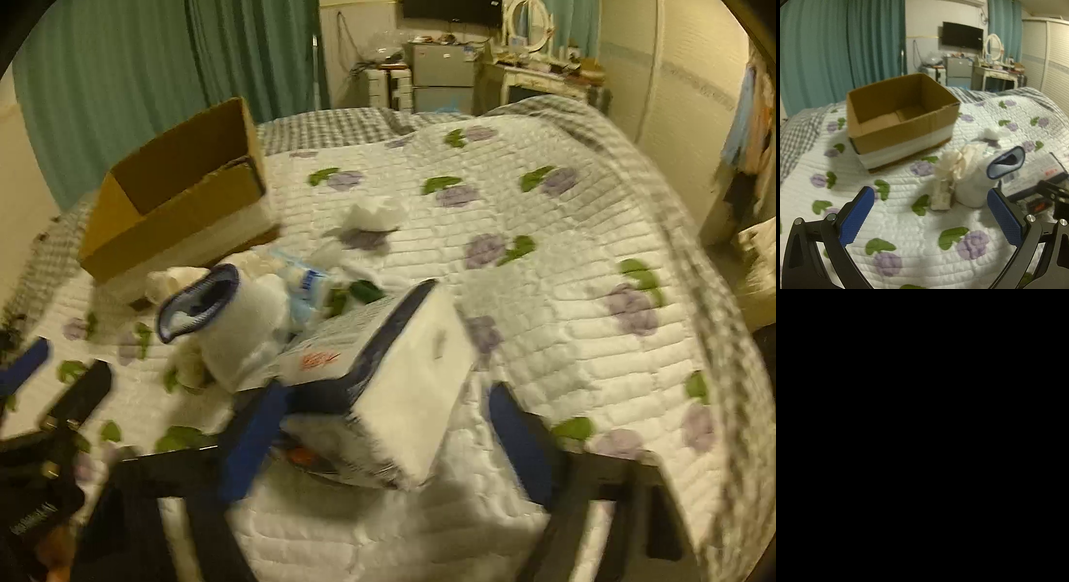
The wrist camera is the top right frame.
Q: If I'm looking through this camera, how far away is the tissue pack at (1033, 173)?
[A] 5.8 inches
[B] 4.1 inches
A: [A] 5.8 inches
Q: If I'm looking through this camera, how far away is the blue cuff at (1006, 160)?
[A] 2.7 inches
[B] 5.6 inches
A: [B] 5.6 inches
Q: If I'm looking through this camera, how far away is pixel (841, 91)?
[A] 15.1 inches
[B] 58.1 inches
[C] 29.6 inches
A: [B] 58.1 inches
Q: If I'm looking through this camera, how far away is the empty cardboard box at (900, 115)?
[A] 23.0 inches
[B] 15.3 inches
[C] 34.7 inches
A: [B] 15.3 inches
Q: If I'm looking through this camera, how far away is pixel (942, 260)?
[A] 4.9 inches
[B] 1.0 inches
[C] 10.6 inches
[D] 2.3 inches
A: [A] 4.9 inches
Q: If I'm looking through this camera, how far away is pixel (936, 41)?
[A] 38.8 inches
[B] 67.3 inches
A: [B] 67.3 inches
